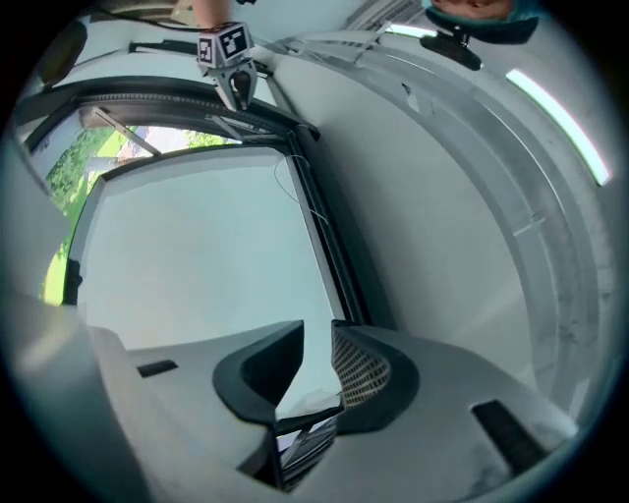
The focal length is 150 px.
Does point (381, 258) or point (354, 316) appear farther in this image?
point (381, 258)

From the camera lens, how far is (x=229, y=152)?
0.423 metres

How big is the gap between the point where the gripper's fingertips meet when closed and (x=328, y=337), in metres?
0.270

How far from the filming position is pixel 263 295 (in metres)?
0.316

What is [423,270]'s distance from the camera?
0.953 feet

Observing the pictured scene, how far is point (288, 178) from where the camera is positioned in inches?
18.74

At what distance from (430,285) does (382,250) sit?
0.476 ft

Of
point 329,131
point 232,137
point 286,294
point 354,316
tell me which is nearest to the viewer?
point 354,316

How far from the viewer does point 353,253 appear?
300 millimetres

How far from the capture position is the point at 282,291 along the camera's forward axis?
33.3 cm

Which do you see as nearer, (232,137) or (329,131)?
(232,137)

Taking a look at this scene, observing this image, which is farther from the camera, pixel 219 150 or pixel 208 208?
pixel 219 150

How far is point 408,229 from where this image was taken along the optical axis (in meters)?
0.315

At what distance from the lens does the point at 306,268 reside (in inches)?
14.71

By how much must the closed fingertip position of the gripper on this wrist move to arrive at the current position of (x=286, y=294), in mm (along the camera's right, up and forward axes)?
(-61, -54, 226)

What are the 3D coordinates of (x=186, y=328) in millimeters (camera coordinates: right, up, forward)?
(-273, -169, 230)

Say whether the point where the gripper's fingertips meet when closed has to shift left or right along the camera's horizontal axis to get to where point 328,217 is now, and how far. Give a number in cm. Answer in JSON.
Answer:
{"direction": "right", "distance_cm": 3.6}

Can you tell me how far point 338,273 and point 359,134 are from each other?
0.433 meters

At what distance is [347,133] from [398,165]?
235mm

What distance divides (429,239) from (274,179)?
474 millimetres

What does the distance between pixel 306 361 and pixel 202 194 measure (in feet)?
1.695

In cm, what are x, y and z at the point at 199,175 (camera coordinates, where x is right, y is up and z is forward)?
(-37.3, 23.4, 37.2)

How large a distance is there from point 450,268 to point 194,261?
566 mm

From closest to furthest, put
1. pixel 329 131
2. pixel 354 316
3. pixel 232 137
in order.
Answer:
pixel 354 316 → pixel 232 137 → pixel 329 131

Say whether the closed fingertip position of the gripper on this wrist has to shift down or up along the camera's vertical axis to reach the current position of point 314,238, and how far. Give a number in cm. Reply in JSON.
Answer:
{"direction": "up", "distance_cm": 8.1}

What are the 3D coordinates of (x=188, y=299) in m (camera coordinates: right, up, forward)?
(-0.278, -0.111, 0.255)

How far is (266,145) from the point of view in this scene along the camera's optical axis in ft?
1.505
